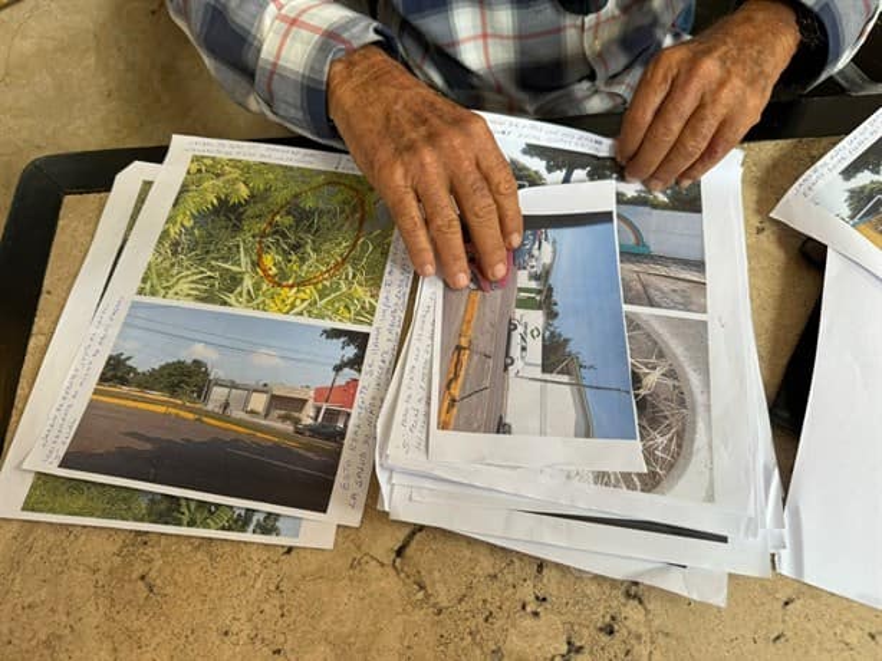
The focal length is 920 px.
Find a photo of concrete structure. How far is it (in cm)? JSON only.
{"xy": [542, 339], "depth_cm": 60.9}
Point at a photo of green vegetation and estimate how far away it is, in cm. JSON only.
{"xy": [148, 509], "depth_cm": 57.4}
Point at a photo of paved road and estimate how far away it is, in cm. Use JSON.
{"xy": [201, 454], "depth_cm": 58.5}
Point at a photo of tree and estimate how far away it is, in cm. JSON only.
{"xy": [273, 240], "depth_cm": 67.6}
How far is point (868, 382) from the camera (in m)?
0.587
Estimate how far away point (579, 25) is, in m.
0.757
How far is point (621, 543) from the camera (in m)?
0.542
